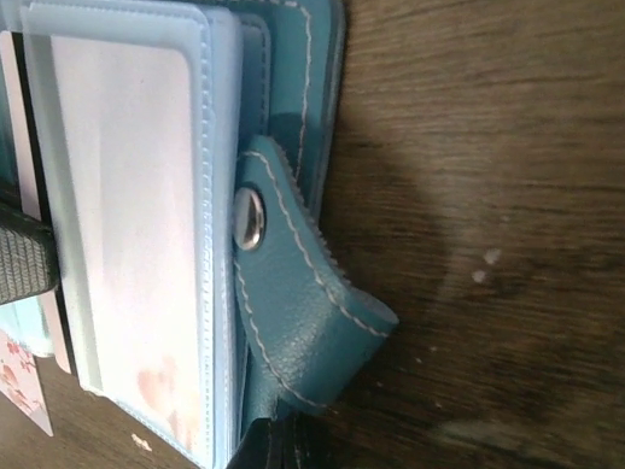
fingertip plane to the pale pocketed card near (0, 359): 9.8 centimetres
the pale pocketed card near (0, 359) offset left or right: 12.5 centimetres left
